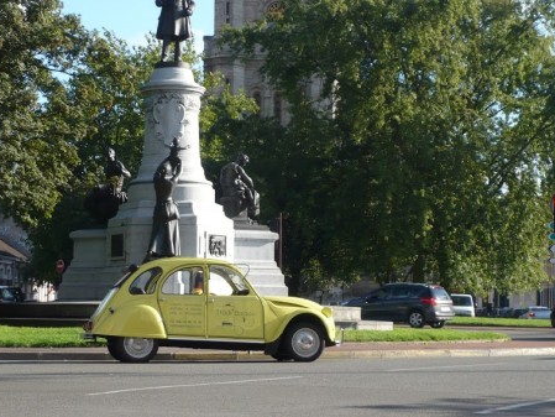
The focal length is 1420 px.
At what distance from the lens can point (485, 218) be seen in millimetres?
56820

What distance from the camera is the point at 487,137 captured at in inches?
2269

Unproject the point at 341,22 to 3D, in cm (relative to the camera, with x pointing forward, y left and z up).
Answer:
(5689, -257, 740)

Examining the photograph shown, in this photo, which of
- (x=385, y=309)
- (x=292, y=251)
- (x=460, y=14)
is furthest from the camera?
(x=292, y=251)

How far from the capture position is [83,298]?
36273 mm

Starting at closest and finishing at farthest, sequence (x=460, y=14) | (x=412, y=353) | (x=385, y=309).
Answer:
1. (x=412, y=353)
2. (x=385, y=309)
3. (x=460, y=14)

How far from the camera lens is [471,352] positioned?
26949 mm

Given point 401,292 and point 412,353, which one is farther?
point 401,292

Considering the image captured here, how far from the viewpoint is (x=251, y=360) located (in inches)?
944

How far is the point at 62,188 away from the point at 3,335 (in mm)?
21149

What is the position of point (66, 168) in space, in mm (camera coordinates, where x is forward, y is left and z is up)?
(44748, 6656, 1246)

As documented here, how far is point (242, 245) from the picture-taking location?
37959 millimetres

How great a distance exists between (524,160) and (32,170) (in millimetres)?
24061

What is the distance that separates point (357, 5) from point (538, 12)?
25.7ft

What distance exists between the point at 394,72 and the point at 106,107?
13859 millimetres

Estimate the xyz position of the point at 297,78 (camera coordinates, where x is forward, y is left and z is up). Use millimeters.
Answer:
(60801, -844, 5540)

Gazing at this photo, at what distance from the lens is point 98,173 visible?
48475mm

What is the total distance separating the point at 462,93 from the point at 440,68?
9.03ft

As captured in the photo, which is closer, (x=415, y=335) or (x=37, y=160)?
(x=415, y=335)

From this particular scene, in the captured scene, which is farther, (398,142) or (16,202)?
(398,142)

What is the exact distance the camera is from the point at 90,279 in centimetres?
3665

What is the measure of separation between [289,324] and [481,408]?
8965mm

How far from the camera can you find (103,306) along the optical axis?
21946 mm
